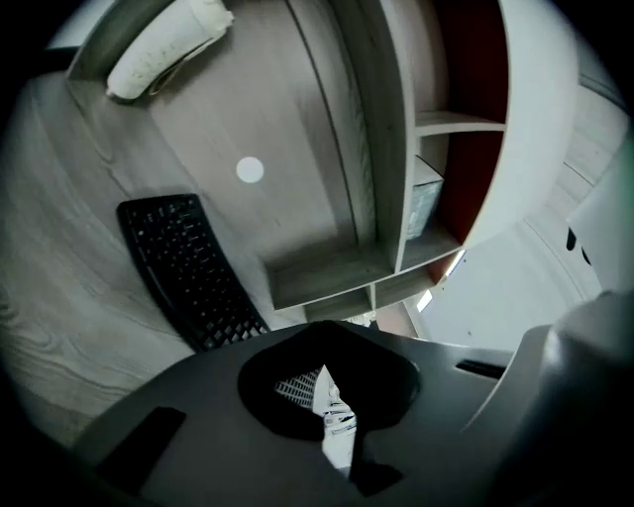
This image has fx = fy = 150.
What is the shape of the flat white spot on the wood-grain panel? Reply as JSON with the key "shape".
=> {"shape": "round"}
how far past the small white disc @ (250,169) is point (308,214), depth-wise
I need it in cm. Answer in JSON.
=> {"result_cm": 9.5}
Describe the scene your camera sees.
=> You are looking with a wide-angle view at a light wood-grain surface beside a shelving unit with open compartments, some of them backed in dark red. Several items are in view, and a pale floor shows at the right. Part of the gripper fills the bottom of the view, with a dark opening in it.
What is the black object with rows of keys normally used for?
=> It is a keyboard, normally used for typing text and commands into a computer.
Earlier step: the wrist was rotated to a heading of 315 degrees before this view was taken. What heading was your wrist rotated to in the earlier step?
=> Your wrist was rotated to a heading of 315 degrees.
